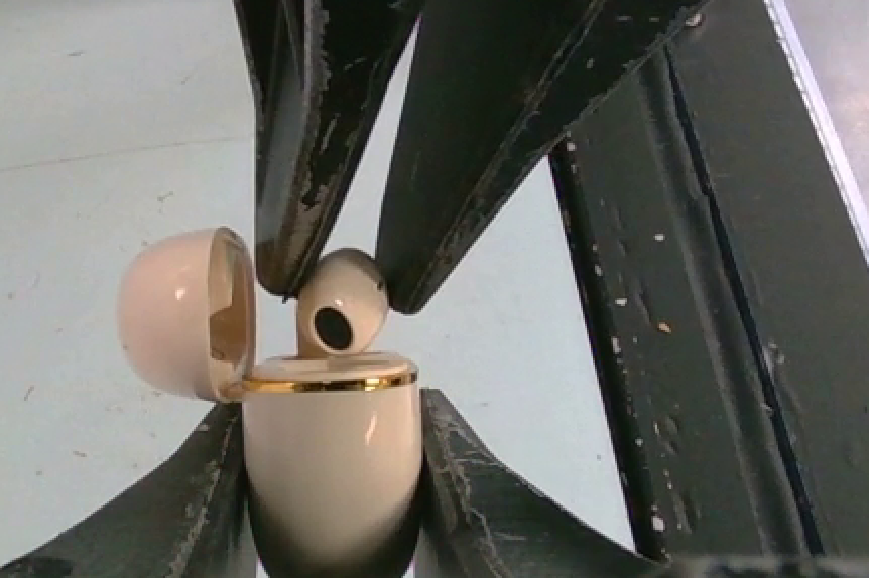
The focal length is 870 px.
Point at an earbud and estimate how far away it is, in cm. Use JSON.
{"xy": [343, 295], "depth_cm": 13.0}
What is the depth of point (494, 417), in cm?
36.2
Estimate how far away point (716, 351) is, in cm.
36.8
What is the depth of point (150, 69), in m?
0.448
